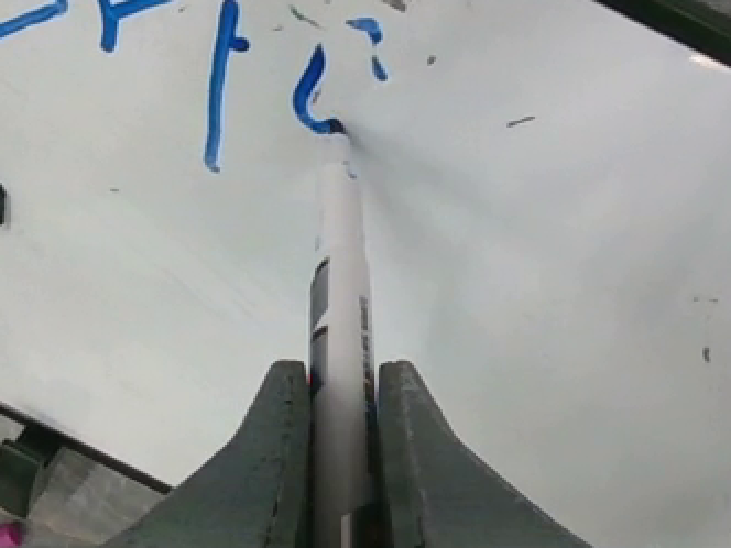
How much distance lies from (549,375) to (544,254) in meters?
0.035

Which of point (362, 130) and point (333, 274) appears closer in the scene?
point (333, 274)

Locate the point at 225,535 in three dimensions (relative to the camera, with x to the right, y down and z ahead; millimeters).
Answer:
(-12, 22, 81)

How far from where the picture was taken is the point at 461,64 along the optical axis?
162mm

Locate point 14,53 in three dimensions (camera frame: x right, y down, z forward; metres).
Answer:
(-0.072, -0.045, 0.194)

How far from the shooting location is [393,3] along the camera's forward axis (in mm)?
159

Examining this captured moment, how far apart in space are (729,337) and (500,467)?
7.2 centimetres

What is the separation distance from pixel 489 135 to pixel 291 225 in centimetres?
5.1

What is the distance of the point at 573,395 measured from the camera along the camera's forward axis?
0.208m

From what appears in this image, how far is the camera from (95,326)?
24.9 centimetres

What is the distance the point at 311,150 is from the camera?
185 mm

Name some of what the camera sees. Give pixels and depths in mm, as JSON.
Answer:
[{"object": "white marker", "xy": [340, 269], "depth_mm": 154}, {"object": "whiteboard", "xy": [666, 247], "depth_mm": 174}]

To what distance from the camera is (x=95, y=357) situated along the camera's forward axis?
0.259 metres

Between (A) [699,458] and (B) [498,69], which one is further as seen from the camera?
(A) [699,458]

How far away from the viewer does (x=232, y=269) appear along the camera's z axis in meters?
0.217

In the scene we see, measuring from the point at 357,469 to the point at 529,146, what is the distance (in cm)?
7.6

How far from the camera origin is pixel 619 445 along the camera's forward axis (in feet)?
0.704

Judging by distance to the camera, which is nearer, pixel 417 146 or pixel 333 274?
pixel 333 274
